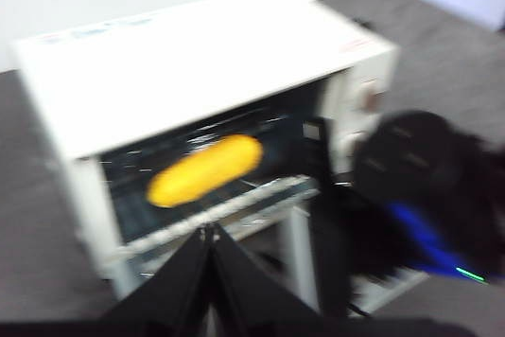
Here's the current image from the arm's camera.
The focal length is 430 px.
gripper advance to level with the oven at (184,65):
0.33 m.
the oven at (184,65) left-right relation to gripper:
Left.
